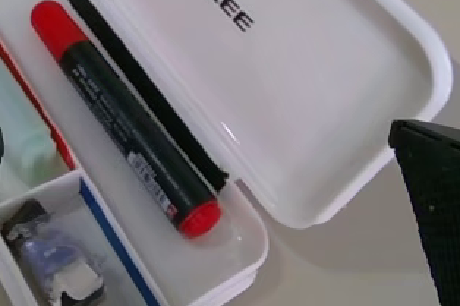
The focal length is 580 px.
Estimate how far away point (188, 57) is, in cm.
22.2
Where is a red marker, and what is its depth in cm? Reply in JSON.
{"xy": [172, 182], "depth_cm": 20.1}
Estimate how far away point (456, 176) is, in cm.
8.2
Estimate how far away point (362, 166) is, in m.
0.171
